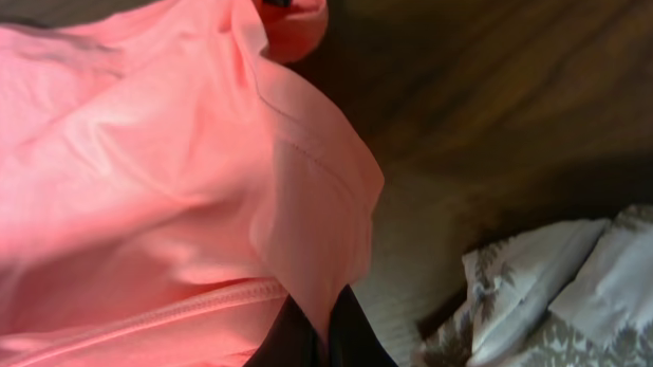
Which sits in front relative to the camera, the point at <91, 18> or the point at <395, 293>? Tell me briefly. The point at <395, 293> is nearer.
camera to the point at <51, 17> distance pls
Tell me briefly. About 25.8 cm.
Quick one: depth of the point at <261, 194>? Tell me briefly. I'd estimate 19.8 cm.
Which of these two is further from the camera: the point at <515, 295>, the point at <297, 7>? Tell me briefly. It's the point at <297, 7>.
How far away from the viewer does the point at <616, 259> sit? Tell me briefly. Depth: 12.9 cm.
